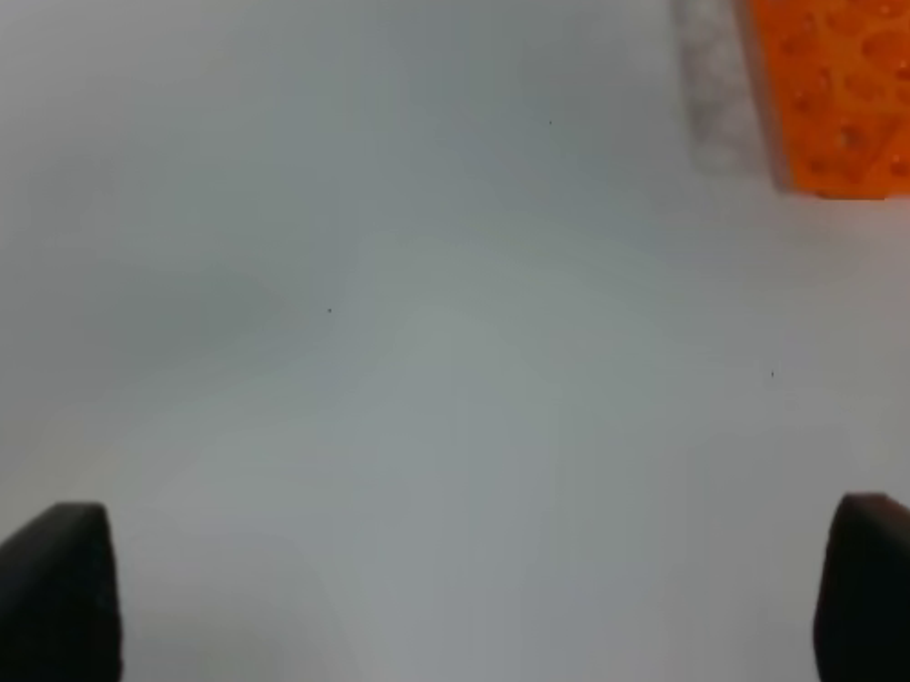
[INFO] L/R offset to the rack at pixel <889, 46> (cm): right: 18
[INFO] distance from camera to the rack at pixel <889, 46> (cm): 45
